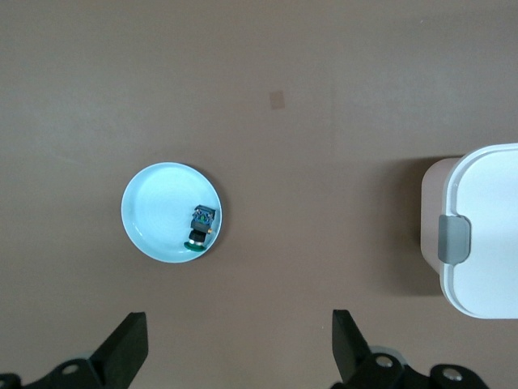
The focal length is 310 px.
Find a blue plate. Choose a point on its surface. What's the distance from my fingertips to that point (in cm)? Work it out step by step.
Where the fingertips would meet: pixel (241, 316), depth: about 16.4 cm
Blue plate: pixel (160, 198), depth: about 57.8 cm
Forward = object depth - fingertip depth = 57.8 - 16.4 = 41.4 cm
Right of the fingertips: about -17.6 cm
Down from the fingertips: about -6.1 cm
Total distance = sqrt(forward^2 + right^2 + down^2) = sqrt(41.4^2 + (-17.6)^2 + (-6.1)^2) = 45.4 cm
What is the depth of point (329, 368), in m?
0.618
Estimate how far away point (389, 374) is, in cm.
9.8
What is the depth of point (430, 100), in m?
0.524
